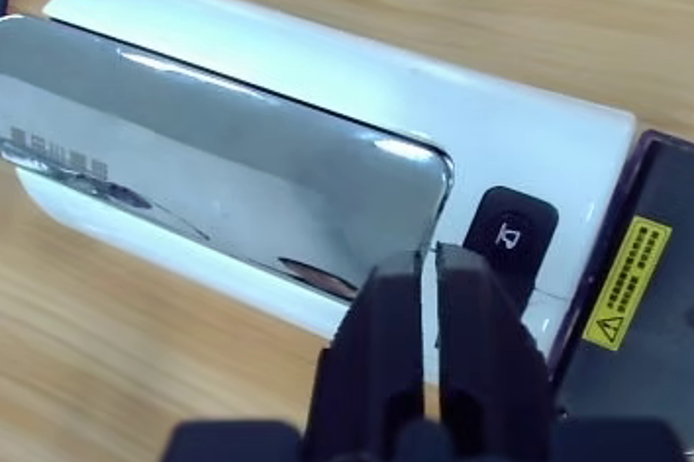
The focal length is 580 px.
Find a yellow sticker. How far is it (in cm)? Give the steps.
Location: (647, 237)
Opposite edges: (598, 343), (653, 222)
Apparent size = sqrt((653 - 598)^2 + (343 - 222)^2) = 133 px
Actual size: about 4.4 cm
Depth = focal length * actual size / apparent size = 580 * 4.4 / 133 = 19.2 cm
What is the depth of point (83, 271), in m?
0.466
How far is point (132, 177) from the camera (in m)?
0.179
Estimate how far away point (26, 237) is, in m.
0.478
